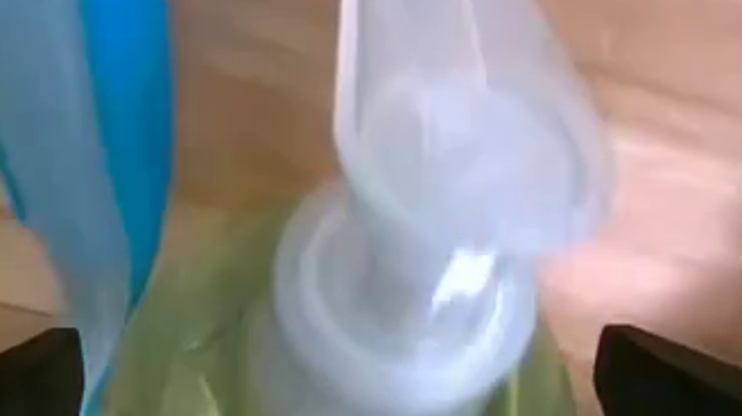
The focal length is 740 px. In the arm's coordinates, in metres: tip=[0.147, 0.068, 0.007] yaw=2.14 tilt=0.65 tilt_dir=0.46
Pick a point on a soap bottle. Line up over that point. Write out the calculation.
Soap bottle: pixel (342, 410)
Where the gripper would land: (353, 354)
Error right in the image ≈ -0.002 m
Error up in the image ≈ 0.012 m, after correcting for the viewing angle (in raw pixels, the point is below the landing spot)
Image right, in the arm's axes = (cos(yaw), sin(yaw)) = (cos(2.14), sin(2.14)) = (-0.539, 0.842)
Image up, in the arm's axes = (-sin(yaw), cos(yaw)) = (-0.842, -0.539)
Move = error right × image right + error up × image up = -0.002 × (-0.539, 0.842) + 0.012 × (-0.842, -0.539) = (-0.009, -0.008) m
Target = tip + move = (0.147, 0.068) + (-0.009, -0.008) = (0.138, 0.060) m
Distance to move = √((-0.009)² + (-0.008)²) = 0.012 m
Lined up already (within 0.02 m)? 0.012 < 0.02, so yes
